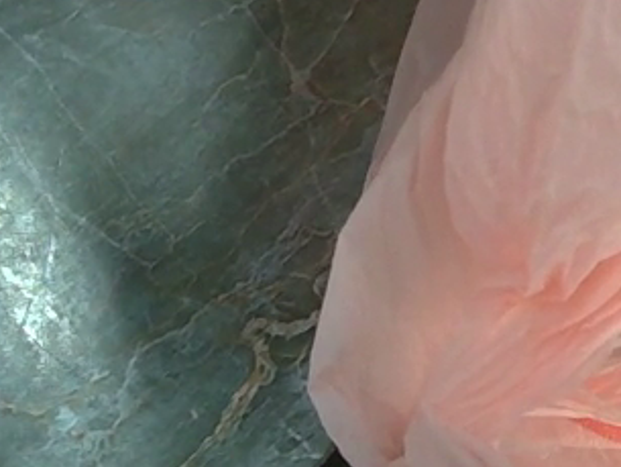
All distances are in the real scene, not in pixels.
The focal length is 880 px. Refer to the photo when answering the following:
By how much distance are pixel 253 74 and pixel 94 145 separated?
0.027 m

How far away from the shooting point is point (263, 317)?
151mm

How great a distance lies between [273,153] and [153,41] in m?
0.025

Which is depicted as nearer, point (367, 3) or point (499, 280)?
point (499, 280)

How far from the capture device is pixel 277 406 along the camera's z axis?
0.504 feet

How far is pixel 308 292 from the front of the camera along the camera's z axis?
151mm

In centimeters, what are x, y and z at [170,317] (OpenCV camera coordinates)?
(-2.3, 1.4, 14.9)

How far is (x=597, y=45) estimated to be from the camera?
4.30 inches

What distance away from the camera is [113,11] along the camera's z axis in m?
0.140

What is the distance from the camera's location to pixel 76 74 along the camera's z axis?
0.141 meters

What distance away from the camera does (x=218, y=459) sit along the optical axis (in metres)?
0.154

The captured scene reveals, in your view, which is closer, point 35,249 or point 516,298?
point 516,298

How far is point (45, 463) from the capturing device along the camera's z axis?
0.150m

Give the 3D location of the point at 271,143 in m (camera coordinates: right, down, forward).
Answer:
(-0.006, -0.014, 0.147)

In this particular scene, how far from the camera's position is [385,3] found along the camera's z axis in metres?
0.146

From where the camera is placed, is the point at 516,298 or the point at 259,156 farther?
the point at 259,156

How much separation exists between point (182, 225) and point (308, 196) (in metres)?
0.021

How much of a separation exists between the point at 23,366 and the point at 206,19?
62 millimetres

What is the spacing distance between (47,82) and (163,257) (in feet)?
0.104

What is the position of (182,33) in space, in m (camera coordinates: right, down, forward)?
(-0.019, -0.031, 0.142)

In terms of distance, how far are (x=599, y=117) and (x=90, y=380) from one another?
9.1cm
